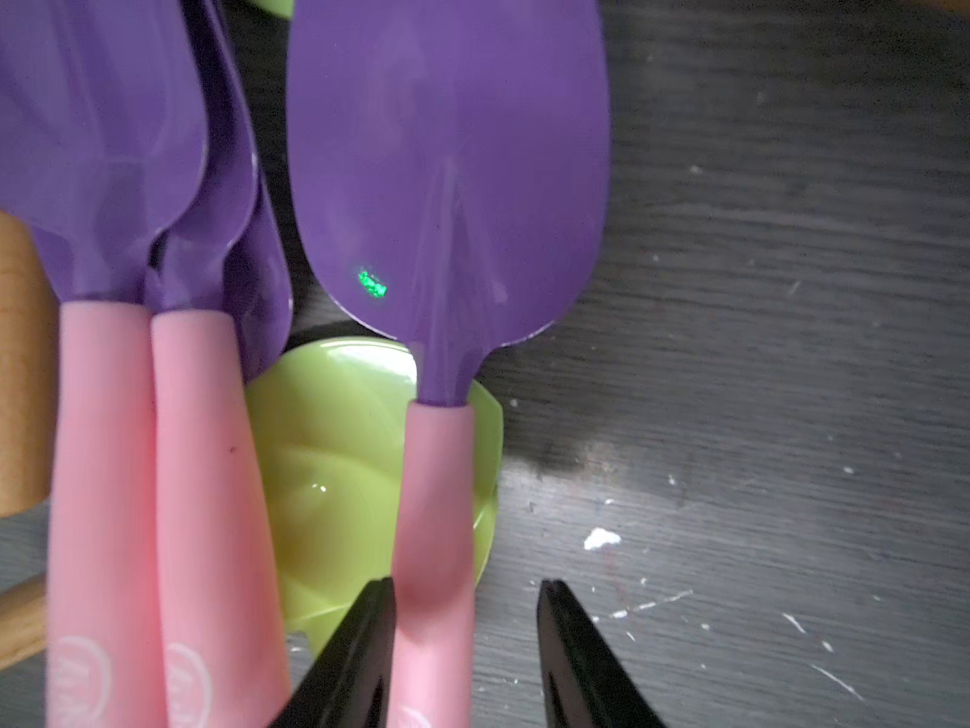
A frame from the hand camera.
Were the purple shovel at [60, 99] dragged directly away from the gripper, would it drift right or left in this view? left
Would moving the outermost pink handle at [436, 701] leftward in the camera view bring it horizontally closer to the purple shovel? yes
